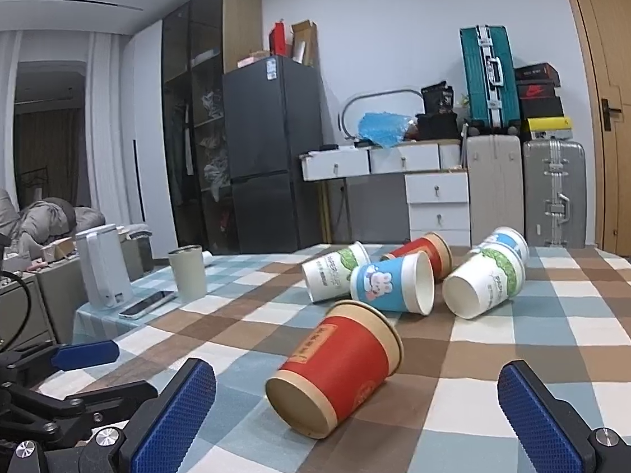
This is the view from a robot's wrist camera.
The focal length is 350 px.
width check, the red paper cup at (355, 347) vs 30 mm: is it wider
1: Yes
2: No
1
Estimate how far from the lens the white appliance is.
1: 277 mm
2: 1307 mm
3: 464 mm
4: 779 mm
4
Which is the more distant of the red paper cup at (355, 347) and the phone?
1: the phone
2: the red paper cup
1
